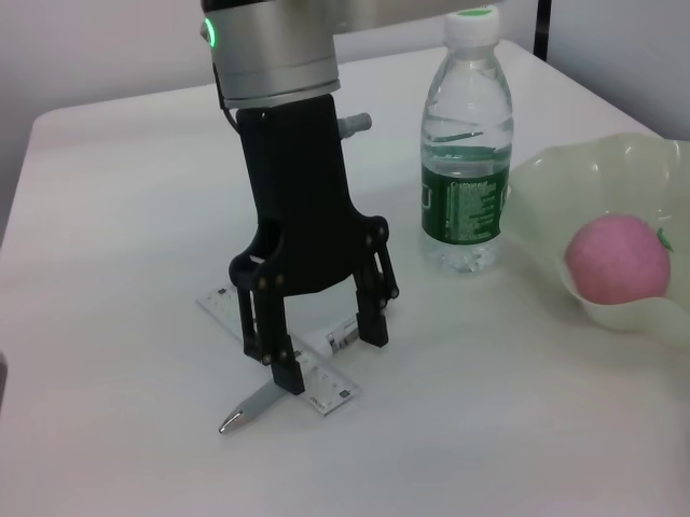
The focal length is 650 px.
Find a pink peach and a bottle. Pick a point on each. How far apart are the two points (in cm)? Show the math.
Pink peach: at (617, 260), depth ≈ 39.0 cm
Bottle: at (464, 162), depth ≈ 41.6 cm
Offset in the image plane ≈ 10.6 cm
Depth offset = 41.6 - 39.0 = 2.6 cm
Straight-line distance = √(offset in the image plane² + depth offset²) = √(10.6² + 2.6²) = 10.9 cm
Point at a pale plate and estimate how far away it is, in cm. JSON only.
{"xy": [647, 312], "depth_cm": 36.2}
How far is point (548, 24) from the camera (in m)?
0.83
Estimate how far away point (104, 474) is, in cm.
35.2
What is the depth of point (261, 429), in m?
0.37
